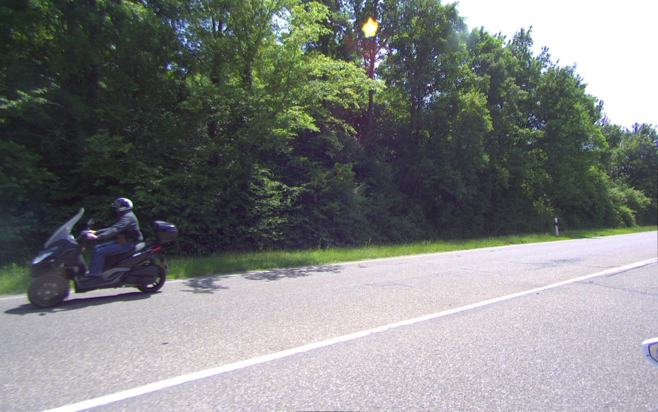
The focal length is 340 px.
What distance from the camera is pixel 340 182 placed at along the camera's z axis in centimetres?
1585

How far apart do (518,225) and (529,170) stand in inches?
156

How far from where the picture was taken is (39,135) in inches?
409

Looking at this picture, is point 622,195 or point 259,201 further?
point 622,195

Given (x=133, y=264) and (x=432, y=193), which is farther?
(x=432, y=193)

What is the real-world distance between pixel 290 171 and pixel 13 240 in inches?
455

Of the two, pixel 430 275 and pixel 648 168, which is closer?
pixel 430 275

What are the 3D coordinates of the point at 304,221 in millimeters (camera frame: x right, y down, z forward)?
(-1204, 532, 14755)

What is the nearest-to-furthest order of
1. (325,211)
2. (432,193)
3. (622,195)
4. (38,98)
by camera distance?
(38,98) < (325,211) < (432,193) < (622,195)

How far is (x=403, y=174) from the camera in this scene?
76.6 feet

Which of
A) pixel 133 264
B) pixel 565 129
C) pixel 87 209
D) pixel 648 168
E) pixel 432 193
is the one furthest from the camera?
pixel 648 168

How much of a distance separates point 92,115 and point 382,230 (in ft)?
43.6

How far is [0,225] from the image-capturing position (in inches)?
347

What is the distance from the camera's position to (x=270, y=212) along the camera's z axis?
14.0 metres

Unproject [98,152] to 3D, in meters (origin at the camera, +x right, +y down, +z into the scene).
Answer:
(-6.70, -1.54, 9.71)

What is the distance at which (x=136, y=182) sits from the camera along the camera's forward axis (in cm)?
1086

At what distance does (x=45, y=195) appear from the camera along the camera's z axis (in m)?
10.5

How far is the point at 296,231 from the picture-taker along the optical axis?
547 inches

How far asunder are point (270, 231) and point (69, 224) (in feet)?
20.5

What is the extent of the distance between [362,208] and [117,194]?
1013 centimetres

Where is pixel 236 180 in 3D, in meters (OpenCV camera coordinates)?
(-3.45, -0.98, 12.34)

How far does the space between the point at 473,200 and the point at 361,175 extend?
807cm

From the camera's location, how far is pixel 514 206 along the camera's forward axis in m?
28.0
